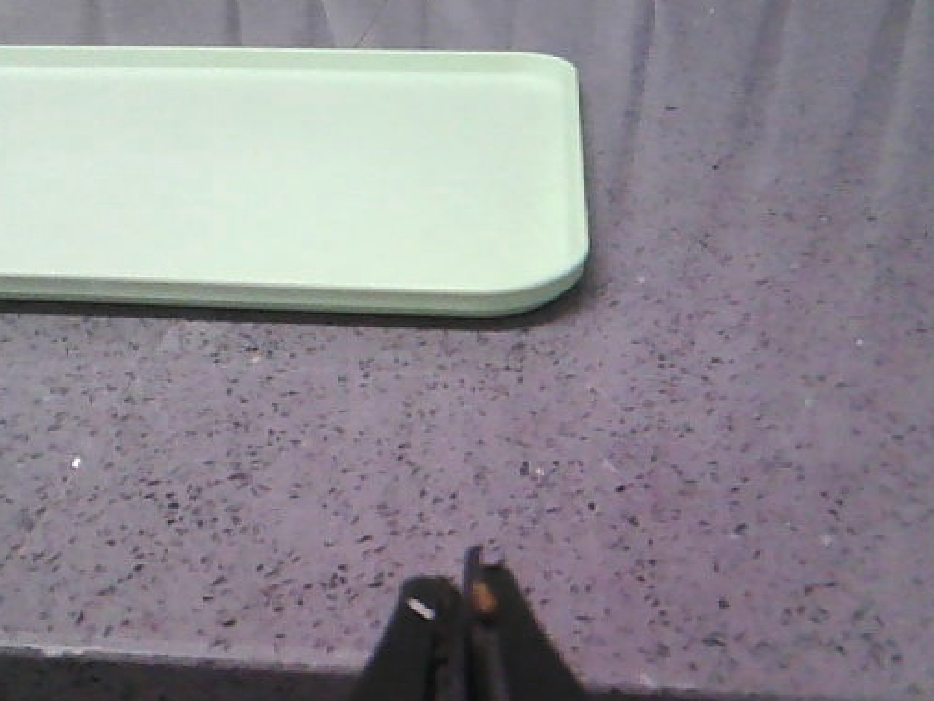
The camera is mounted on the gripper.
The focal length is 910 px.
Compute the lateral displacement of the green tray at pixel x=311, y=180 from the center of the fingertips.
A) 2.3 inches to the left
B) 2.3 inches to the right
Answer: A
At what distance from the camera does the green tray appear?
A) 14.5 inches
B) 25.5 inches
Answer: A
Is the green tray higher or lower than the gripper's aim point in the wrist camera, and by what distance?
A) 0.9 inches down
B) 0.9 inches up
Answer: B
